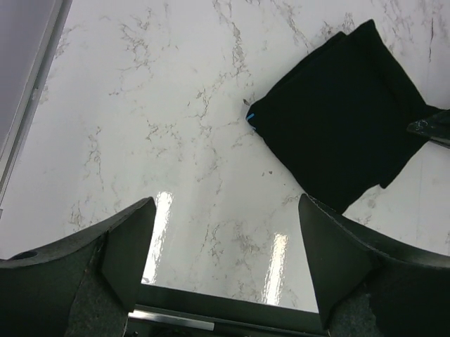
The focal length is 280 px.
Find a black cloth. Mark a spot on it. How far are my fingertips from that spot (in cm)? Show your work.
Where the fingertips would meet: pixel (225, 203), depth ≈ 14.9 cm
Black cloth: pixel (333, 119), depth ≈ 41.8 cm
Forward = object depth − fingertip depth = 41.8 − 14.9 = 26.9 cm
Right of the fingertips ≈ 16.1 cm
Down from the fingertips ≈ -9.4 cm
Straight-line distance = √(forward² + right² + down²) = √(26.9² + 16.1² + (-9.4)²) = 32.7 cm
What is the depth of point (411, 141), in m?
0.43
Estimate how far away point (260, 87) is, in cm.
42.3
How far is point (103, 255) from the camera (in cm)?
8.8
